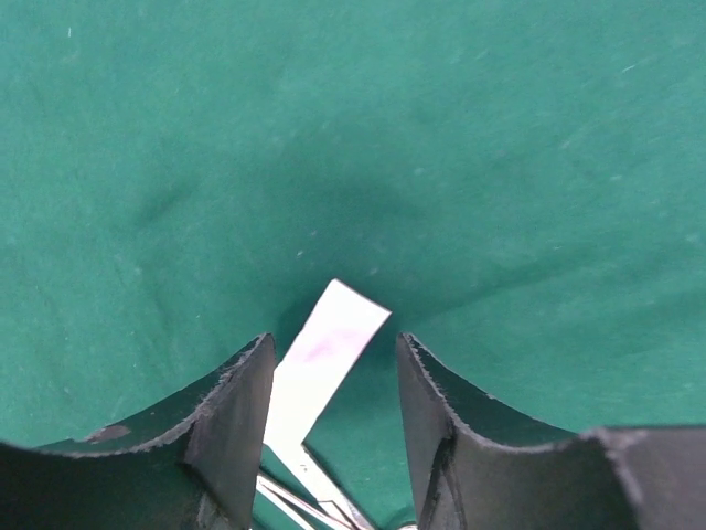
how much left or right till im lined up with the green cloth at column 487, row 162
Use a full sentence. Taken left-right from the claw, the green cloth is located 0.049m right.
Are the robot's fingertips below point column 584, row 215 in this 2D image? Yes.
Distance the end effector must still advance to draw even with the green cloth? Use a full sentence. The forward offset of the green cloth from the gripper's fingertips along the gripper's pointing direction is 0.036m.
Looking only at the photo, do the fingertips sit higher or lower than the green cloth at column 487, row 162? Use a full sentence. In the photo, the fingertips appear lower than the green cloth at column 487, row 162.
